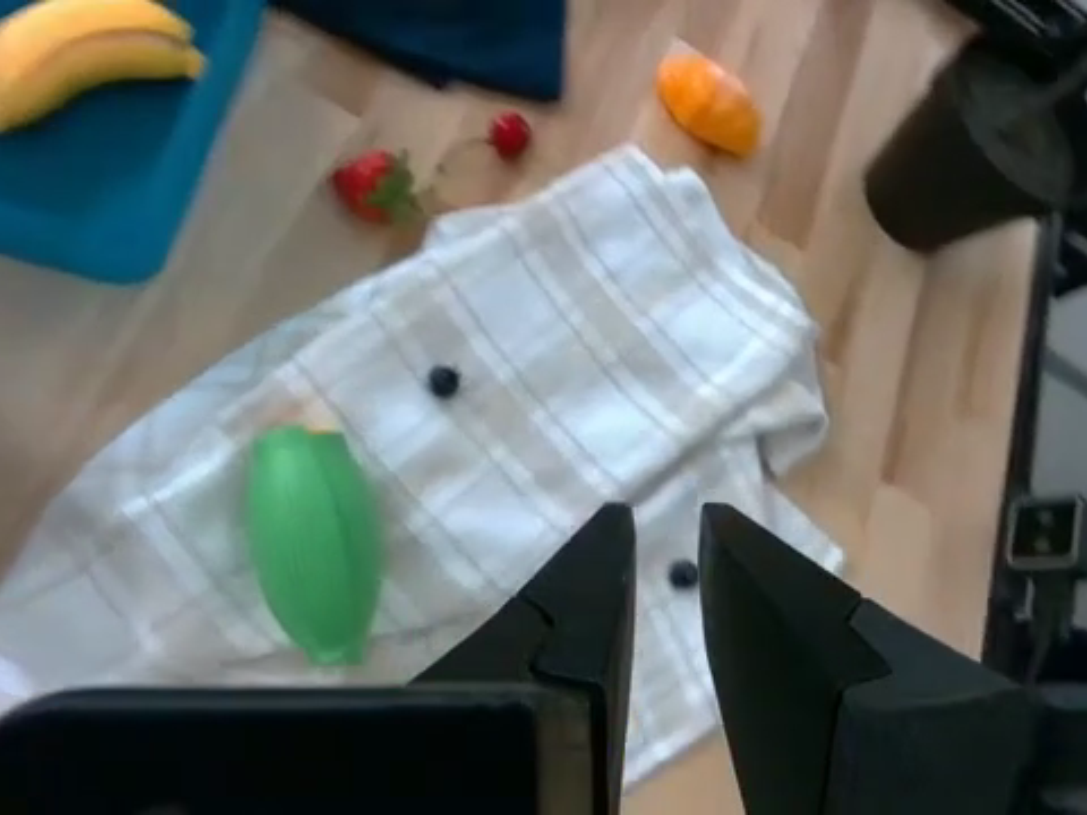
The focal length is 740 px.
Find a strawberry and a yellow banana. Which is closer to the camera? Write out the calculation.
Strawberry: at (372, 182), depth ≈ 34.6 cm
Yellow banana: at (66, 46), depth ≈ 30.0 cm
Compare the depths: 30.0 < 34.6
Answer: yellow banana
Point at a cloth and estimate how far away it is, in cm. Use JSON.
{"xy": [483, 44], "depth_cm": 41.0}
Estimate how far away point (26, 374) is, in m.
0.293
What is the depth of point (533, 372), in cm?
35.5
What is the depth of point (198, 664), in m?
0.268
